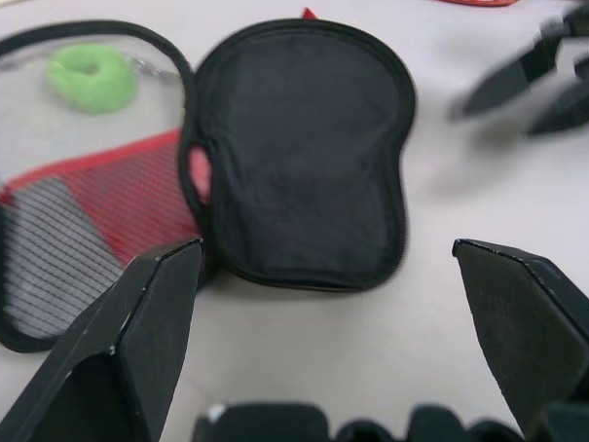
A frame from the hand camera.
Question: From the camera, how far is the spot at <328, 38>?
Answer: 0.332 meters

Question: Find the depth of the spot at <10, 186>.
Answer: 0.240 meters

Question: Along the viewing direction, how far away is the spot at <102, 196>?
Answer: 0.237 meters

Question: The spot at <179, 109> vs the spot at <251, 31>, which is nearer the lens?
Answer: The spot at <179, 109>

